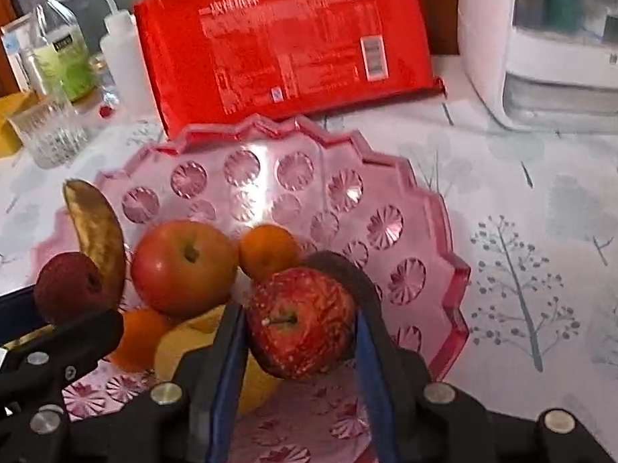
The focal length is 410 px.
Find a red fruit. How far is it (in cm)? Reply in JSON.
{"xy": [303, 324], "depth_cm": 10.5}
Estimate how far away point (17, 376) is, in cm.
8.6
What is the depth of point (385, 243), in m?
0.254
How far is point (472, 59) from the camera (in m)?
0.391
